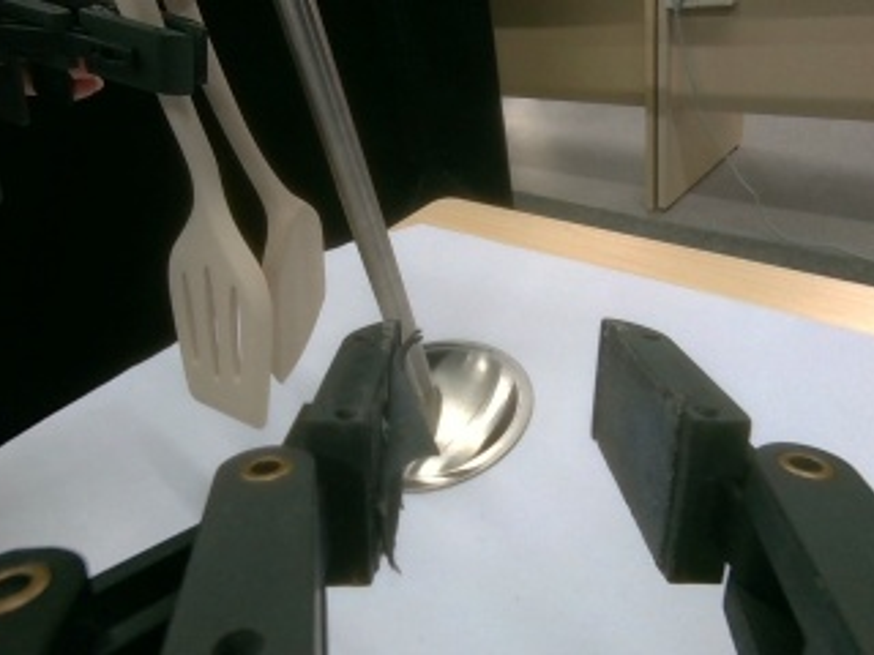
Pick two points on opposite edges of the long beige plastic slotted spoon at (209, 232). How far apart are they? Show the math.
Real size ~ 15.0 cm
Edge pixels: (187, 97), (241, 418)
Apparent size = sqrt((241 - 187)**2 + (418 - 97)**2) = 326 px
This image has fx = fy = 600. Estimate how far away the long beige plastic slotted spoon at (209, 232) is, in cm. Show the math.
Distance from the camera = focal length * real size / apparent size = 600 * 15.0 / 326 = 27.6 cm
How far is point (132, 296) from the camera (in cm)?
99.8
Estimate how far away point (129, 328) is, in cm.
101.5
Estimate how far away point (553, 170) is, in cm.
233.5
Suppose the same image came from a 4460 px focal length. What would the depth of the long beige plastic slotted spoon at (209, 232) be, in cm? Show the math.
Distance from the camera = focal length * real size / apparent size = 4460 * 15.0 / 326 = 205.2 cm
